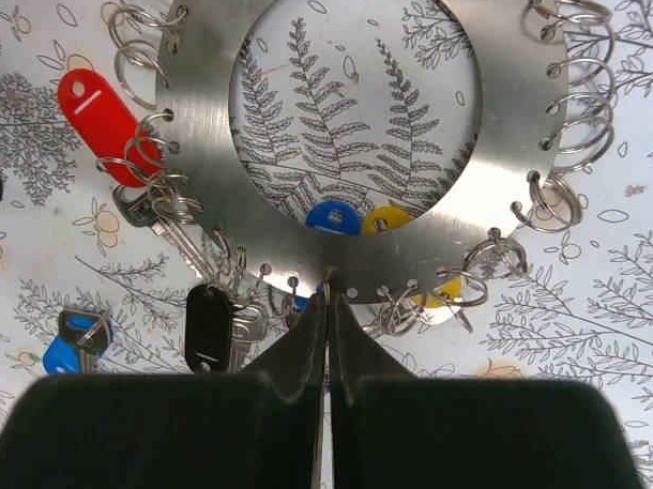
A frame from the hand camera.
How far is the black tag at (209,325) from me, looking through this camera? Roughly 186 millimeters from the viewpoint.
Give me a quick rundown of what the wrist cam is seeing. A flat metal ring with lots of small split rings threaded through holes along its edge lies on a white surface printed with dark leafy sprigs. Keys and coloured tags are around its left and lower edges. The dark gripper comes in from the bottom of the frame.
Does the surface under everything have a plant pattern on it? Yes, it's printed with leafy, fern-like sprigs.
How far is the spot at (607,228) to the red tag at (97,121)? Straight line: 198 millimeters.
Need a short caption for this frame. Gripper over a large metal key ring
